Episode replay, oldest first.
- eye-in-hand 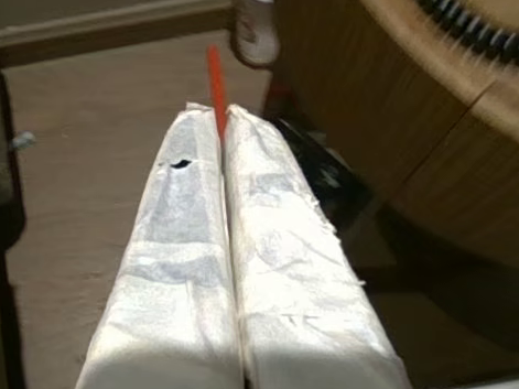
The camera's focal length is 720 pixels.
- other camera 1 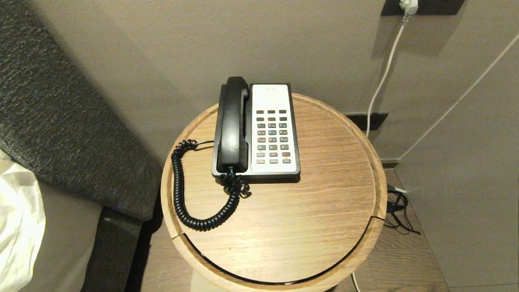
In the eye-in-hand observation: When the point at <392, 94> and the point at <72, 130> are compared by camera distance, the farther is the point at <72, 130>.
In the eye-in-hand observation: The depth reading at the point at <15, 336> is 85.3 centimeters.
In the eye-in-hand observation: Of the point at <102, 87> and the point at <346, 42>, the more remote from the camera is the point at <102, 87>.
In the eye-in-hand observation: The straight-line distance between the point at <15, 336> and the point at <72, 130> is 28.5 centimeters.
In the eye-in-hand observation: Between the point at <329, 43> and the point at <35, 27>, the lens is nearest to the point at <329, 43>.
